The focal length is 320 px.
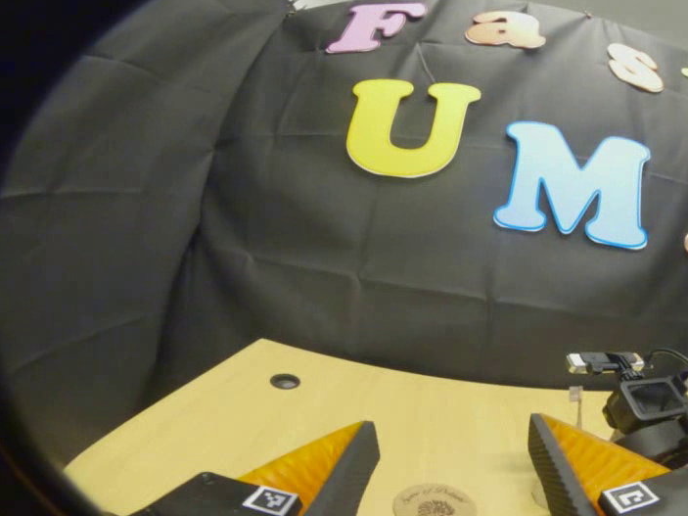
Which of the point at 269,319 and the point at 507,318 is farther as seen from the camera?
the point at 269,319

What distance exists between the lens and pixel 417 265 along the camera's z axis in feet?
2.589

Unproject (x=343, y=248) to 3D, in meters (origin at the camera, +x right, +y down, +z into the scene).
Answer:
(-0.004, -0.030, 0.858)

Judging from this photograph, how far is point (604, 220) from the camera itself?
2.006ft

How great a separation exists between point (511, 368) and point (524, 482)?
47.8cm

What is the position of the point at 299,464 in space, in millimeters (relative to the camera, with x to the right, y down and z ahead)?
(-25, 87, 97)

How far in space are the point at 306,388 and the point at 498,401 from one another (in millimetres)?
386

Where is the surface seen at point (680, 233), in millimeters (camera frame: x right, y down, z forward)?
(938, -117, 507)

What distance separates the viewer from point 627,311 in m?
0.576

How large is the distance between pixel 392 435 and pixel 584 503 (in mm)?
449

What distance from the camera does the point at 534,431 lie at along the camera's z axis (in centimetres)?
10.1

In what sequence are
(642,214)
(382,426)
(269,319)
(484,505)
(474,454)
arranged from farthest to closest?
(269,319), (642,214), (382,426), (474,454), (484,505)

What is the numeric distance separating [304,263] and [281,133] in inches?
19.15

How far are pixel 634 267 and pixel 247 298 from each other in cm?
115.8

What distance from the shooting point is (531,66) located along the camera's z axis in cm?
68.5

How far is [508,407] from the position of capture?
48.3 centimetres

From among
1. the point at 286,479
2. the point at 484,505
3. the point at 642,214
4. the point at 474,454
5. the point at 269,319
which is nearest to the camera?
the point at 286,479

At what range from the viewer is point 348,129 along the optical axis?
87.0cm

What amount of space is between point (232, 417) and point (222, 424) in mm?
27

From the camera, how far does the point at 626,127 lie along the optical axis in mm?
574

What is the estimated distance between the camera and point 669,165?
0.516 metres

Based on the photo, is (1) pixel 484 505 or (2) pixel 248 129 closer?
(1) pixel 484 505

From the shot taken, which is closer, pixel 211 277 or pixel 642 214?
pixel 642 214
